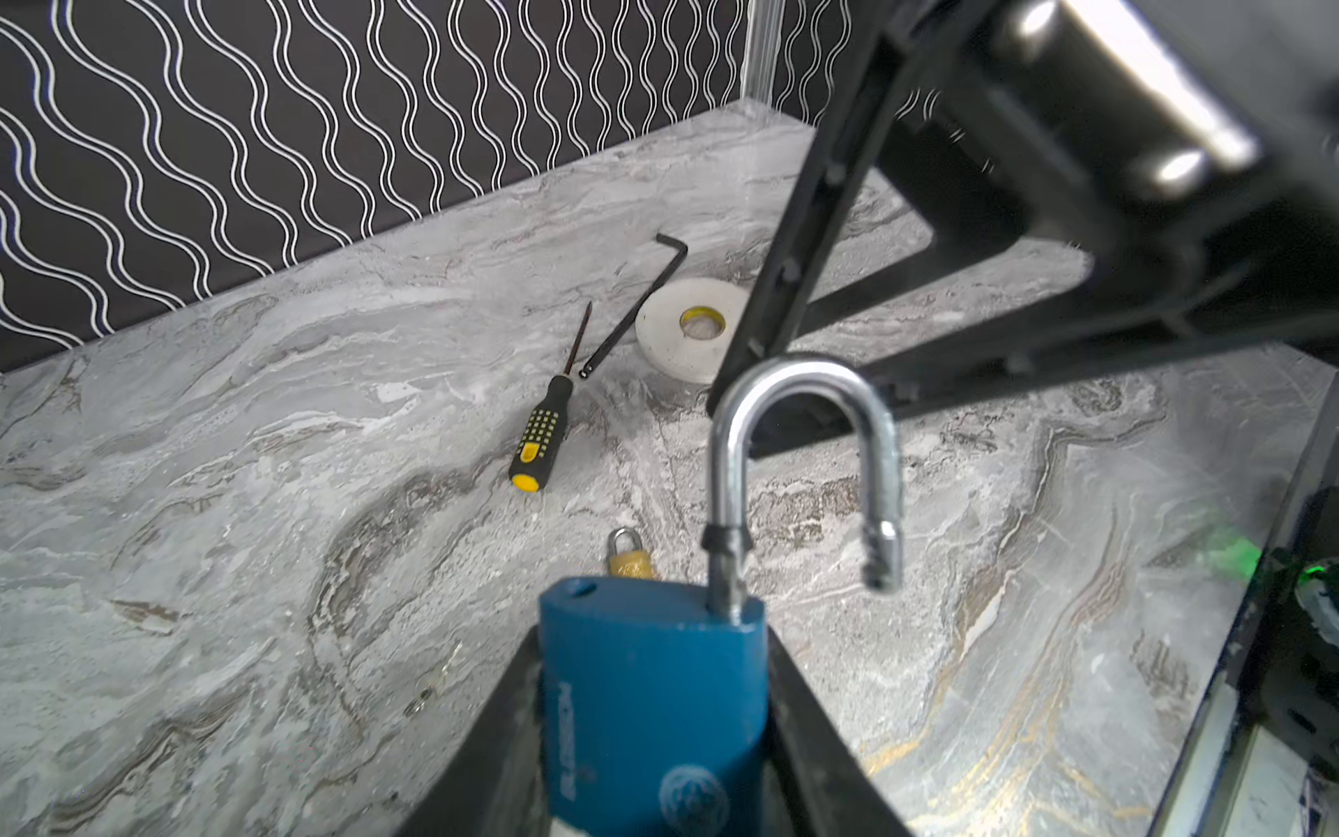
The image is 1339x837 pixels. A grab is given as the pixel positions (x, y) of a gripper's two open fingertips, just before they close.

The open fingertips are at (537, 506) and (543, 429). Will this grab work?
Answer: No

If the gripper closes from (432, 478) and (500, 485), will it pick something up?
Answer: No

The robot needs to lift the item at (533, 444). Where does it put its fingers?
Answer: [[521, 407], [589, 458]]

